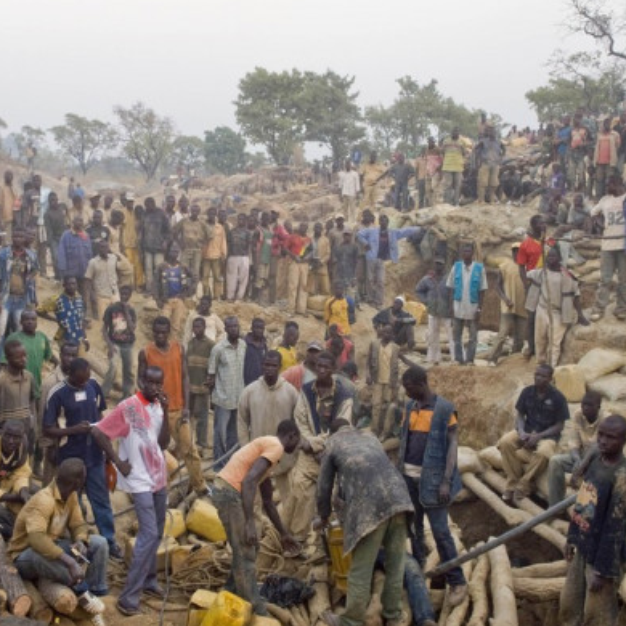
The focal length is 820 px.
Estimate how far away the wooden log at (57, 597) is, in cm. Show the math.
Opposite edges: (37, 583), (77, 609)
Actual span ≈ 35.4 cm
Span in the image = √((77 - 37)² + (609 - 583)²) = 48 px
Depth = focal length · actual span / span in the image = 820 · 35.4 / 48 = 604.8 cm
